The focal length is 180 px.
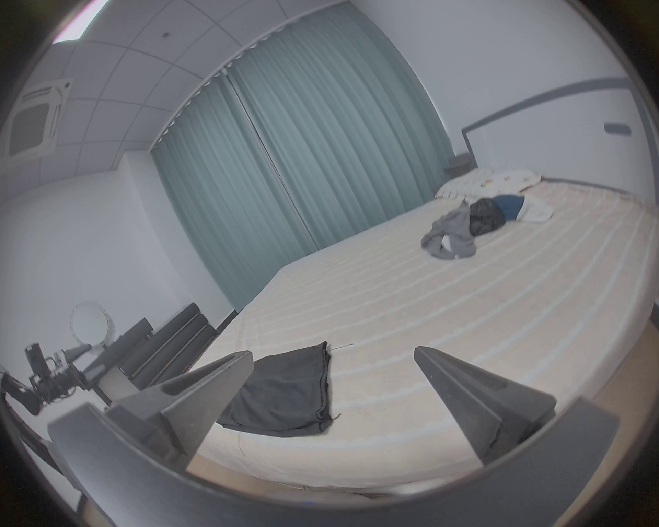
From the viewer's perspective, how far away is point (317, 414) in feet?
0.88

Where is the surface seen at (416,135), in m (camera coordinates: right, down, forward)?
(0.832, -1.229, 1.353)

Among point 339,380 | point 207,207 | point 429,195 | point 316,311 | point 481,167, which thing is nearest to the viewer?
point 339,380

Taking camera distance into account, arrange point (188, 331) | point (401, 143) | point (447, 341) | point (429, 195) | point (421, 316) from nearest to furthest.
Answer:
point (447, 341)
point (421, 316)
point (401, 143)
point (429, 195)
point (188, 331)

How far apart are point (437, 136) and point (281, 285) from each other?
76.63 inches

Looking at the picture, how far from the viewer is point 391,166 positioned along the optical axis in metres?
1.51

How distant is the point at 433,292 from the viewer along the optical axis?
1.426 feet

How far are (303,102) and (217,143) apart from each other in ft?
3.54

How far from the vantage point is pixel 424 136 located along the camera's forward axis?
1.35 meters

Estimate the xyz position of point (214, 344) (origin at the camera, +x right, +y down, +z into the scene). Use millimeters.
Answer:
(-589, 414, 767)

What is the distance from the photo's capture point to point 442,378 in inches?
2.40

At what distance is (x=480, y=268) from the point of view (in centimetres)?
40.2

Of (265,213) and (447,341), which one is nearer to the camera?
(447,341)

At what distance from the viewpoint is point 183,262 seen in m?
1.94

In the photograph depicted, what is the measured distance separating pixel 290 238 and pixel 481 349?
1880 mm

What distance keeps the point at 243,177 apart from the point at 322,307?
1795mm

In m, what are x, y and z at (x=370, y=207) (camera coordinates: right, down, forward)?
(0.411, -0.567, 1.691)

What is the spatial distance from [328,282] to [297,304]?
0.18 metres

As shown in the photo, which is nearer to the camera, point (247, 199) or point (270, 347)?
point (270, 347)

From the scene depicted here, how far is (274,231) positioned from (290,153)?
0.84 metres

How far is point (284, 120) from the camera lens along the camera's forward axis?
144.3 cm

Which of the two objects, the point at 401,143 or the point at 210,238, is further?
the point at 210,238

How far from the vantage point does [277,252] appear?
6.608 feet
